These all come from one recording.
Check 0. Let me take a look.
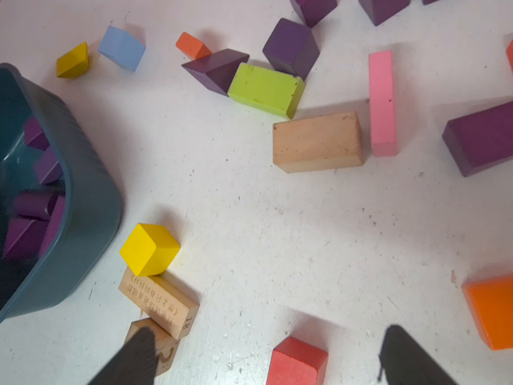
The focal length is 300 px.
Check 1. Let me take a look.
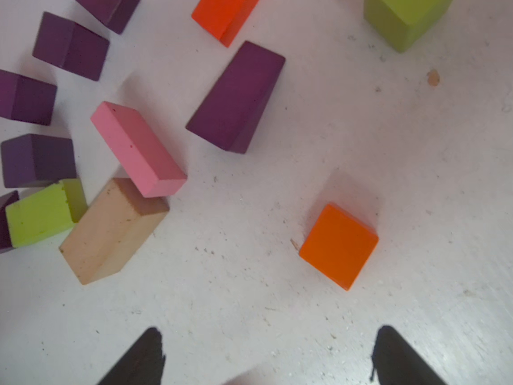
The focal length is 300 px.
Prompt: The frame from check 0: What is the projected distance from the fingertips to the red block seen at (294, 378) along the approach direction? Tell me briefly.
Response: Around 1.9in forward.

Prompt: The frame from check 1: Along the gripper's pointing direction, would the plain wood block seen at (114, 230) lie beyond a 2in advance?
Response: Yes.

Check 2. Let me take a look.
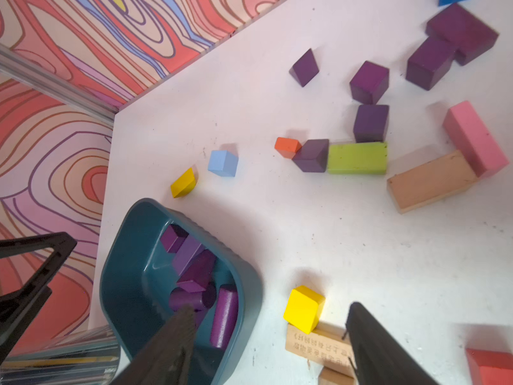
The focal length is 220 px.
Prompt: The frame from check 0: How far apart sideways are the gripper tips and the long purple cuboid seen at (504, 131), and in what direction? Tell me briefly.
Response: 5.4in right or so.

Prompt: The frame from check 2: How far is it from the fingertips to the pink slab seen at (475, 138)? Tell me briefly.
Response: Looks like 8.6in.

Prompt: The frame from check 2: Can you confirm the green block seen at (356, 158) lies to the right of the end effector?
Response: Yes.

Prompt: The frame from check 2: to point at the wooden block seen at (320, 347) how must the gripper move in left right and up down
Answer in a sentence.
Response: The offset is 1.9in right and 5.5in down.

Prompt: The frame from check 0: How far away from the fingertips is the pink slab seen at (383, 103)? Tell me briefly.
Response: 6.1in, roughly.

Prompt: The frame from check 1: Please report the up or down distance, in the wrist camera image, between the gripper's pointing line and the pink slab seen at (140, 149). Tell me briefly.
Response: 0.8in up in the wrist view.

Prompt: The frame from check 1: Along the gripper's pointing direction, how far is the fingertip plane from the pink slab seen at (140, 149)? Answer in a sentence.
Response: That'd be 4.0in.

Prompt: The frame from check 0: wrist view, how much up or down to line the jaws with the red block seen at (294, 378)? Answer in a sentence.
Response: Move 3.8in down.

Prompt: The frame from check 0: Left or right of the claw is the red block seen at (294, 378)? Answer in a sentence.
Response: I'm going with right.

